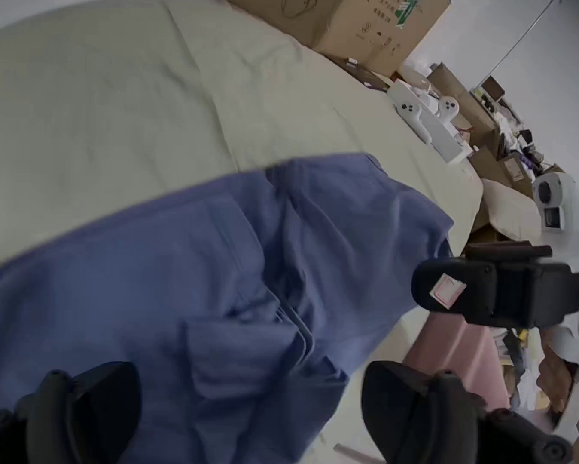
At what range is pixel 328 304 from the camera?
6.49 inches

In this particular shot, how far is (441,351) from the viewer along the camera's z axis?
21.3 centimetres

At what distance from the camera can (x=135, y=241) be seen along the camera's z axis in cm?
13.5

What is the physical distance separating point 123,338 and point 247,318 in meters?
0.08

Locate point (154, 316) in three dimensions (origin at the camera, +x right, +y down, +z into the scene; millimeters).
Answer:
(-76, 48, 119)

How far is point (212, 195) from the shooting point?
0.18 m

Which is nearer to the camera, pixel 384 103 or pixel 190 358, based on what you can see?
pixel 190 358

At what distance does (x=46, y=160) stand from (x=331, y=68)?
1.994 ft

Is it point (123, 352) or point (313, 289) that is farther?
point (313, 289)

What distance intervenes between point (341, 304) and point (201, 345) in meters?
0.10

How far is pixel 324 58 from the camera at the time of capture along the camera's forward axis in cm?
55.2

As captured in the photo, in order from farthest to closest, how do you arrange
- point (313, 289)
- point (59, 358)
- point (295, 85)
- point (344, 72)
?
1. point (344, 72)
2. point (295, 85)
3. point (313, 289)
4. point (59, 358)

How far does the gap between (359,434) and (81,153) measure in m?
0.33

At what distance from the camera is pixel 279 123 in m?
0.27

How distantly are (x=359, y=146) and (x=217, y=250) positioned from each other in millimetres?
275

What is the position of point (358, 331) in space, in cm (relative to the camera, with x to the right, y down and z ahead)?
(5.3, 7.2, 16.8)

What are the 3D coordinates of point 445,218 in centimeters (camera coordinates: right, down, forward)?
(16.4, -1.7, 22.6)

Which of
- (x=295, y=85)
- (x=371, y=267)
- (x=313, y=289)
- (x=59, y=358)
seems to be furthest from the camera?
(x=295, y=85)

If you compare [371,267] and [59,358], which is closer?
[59,358]

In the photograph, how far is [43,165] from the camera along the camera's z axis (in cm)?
12.4

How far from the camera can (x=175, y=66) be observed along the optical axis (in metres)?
0.26

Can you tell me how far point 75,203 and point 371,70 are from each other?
1.00 meters

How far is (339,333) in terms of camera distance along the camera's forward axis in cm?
16.1
